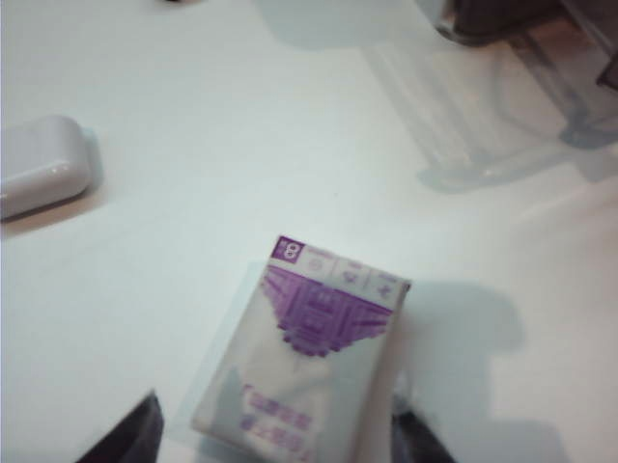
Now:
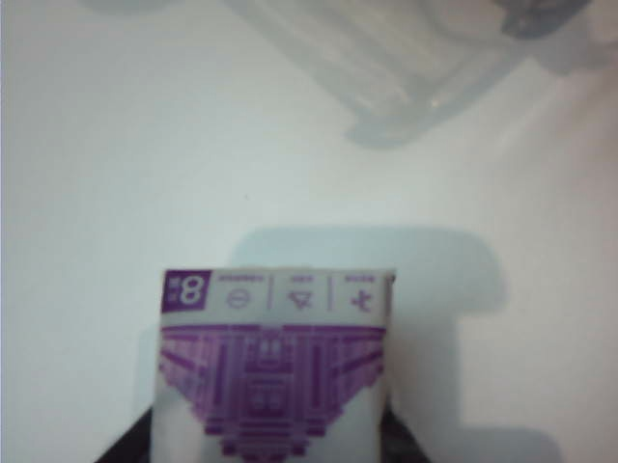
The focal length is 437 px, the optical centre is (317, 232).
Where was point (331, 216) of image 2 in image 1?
[388, 227]
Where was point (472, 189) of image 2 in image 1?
[492, 240]
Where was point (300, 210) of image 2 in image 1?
[368, 216]
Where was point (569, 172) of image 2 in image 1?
[567, 251]
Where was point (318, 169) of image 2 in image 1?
[390, 192]
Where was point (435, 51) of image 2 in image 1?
[503, 136]
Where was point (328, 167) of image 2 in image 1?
[397, 193]
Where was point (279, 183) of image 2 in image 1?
[360, 194]
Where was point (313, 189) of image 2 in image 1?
[382, 205]
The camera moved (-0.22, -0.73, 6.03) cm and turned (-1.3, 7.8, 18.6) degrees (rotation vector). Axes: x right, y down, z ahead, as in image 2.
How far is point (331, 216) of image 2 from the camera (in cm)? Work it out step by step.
Same point in image 1: (388, 227)
Lens distortion: small
Without the rotation = (388, 227) rotated by (1.3, -7.8, -18.6) degrees = (322, 205)
Disparity in y = 205 - 216 = -11 px
Pixels from centre = 205 - 232 = -27 px
Depth = (focal length * move down - pixels from centre * move ahead) / disparity = (437 * (-0.73) - (-27) * 6.03) / (-11) = (-319.01 - (-162.81)) / (-11) = -156.2 / (-11) = 14.2 cm
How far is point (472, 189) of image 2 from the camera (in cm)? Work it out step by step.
Same point in image 1: (492, 240)
Lens distortion: small
Without the rotation = (492, 240) rotated by (1.3, -7.8, -18.6) degrees = (420, 186)
Disparity in x = 420 - 472 = -52 px
Pixels from centre = 420 - 317 = 103 px
Depth = (focal length * move right - pixels from centre * move ahead) / disparity = (437 * (-0.22) - 103 * 6.03) / (-52) = (-96.14 - 621.09) / (-52) = -717.23 / (-52) = 13.8 cm
